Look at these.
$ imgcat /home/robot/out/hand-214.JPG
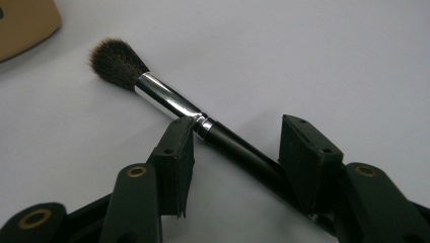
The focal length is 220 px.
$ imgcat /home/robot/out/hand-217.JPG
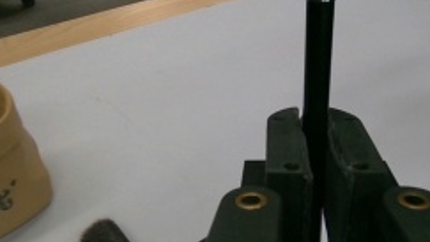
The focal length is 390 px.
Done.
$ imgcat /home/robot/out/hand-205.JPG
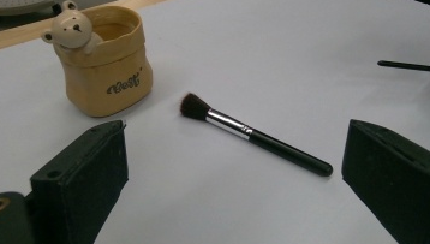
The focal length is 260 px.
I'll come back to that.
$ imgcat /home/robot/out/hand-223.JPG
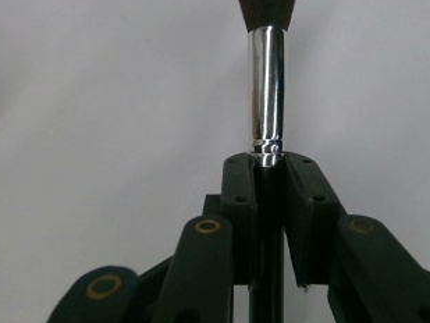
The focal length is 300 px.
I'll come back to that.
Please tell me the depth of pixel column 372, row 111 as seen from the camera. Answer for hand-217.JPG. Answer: about 12.8 inches
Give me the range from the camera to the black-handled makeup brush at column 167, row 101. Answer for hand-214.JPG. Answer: about 4.3 inches
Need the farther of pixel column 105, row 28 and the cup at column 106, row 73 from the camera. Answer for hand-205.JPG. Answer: pixel column 105, row 28
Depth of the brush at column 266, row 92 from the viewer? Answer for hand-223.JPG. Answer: about 3.5 inches
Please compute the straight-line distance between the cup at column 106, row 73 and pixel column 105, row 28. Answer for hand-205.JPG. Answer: about 2.6 inches
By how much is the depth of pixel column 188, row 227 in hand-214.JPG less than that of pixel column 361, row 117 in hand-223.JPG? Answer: 1.6 inches
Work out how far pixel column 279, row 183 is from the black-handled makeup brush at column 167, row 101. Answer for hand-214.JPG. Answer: about 2.5 inches
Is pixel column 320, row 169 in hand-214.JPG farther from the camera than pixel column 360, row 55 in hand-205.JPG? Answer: no
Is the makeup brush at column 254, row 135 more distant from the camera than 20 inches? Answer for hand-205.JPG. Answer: no
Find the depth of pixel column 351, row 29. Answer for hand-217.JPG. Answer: about 16.9 inches
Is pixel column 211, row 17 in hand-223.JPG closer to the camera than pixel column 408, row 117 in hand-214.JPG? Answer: no
